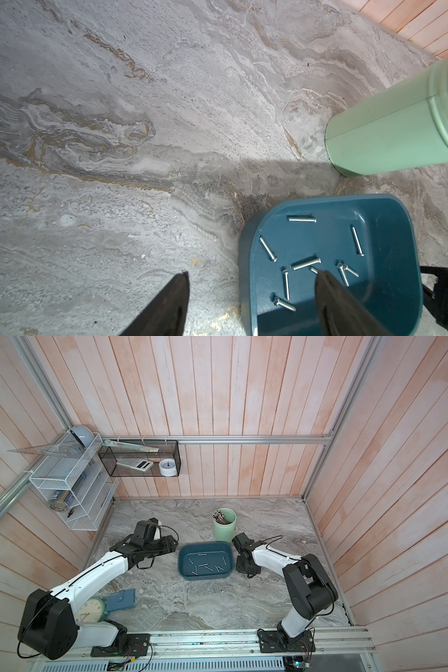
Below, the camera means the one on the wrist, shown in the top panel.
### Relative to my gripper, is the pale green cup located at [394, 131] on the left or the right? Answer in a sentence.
The pale green cup located at [394, 131] lies to the gripper's right.

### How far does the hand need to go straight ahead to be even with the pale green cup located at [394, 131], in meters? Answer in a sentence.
Projected onto the approach axis, the distance from the fingertips to the pale green cup located at [394, 131] comes to 0.139 m.

